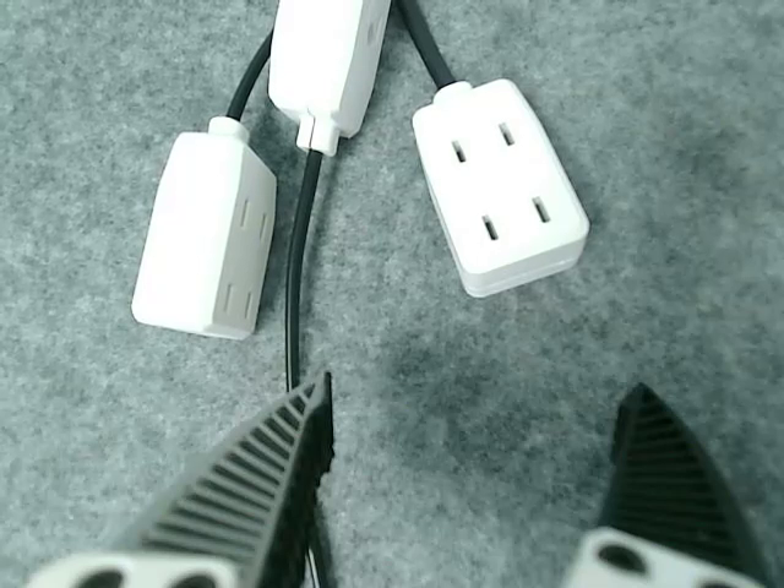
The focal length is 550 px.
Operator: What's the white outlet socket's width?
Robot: 1.2 in
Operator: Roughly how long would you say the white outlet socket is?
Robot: 2.2 in
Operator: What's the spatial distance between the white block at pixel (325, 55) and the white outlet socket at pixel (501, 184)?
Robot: 2.1 in
